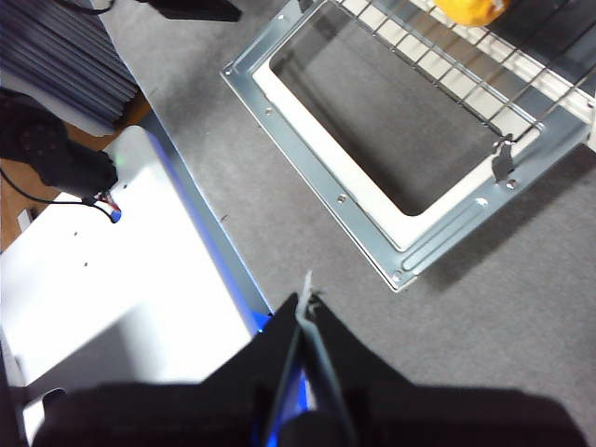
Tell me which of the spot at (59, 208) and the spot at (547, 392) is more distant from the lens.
the spot at (59, 208)
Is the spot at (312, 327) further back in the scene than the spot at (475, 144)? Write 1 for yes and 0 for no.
0
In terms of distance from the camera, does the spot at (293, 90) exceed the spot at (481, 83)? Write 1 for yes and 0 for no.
1
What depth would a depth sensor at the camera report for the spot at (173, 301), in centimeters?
about 43.5 centimetres
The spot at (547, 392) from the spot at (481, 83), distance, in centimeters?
about 22.5 centimetres
